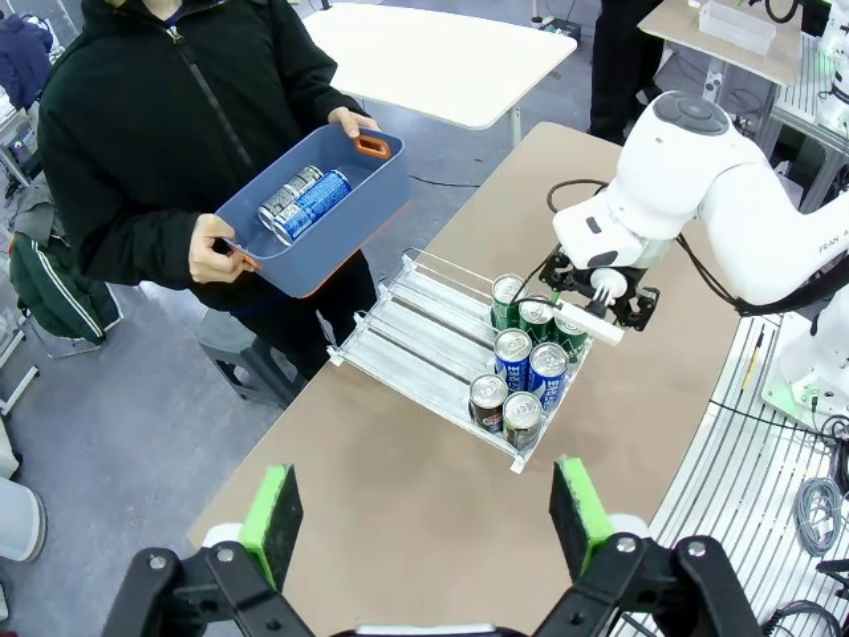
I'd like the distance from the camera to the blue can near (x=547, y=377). 0.612 m
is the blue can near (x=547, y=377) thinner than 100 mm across yes
